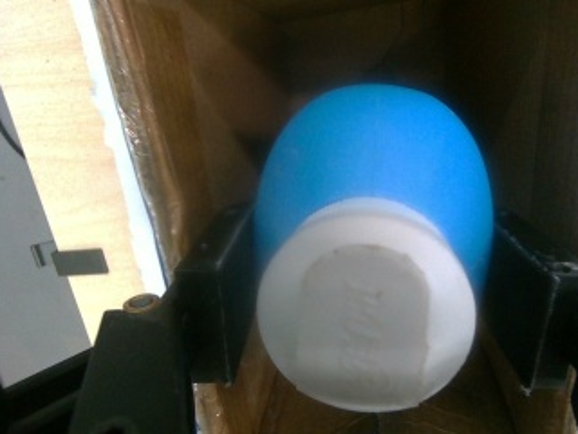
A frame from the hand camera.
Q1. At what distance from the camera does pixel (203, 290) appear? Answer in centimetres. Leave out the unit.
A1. 7.3

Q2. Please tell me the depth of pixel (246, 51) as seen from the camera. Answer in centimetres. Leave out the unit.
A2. 15.9

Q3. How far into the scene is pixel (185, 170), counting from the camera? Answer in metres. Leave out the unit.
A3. 0.100

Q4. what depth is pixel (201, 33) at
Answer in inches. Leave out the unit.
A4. 4.6

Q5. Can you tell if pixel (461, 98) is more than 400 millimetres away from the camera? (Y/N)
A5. N

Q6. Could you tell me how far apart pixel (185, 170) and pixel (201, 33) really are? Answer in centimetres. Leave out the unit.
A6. 4.5

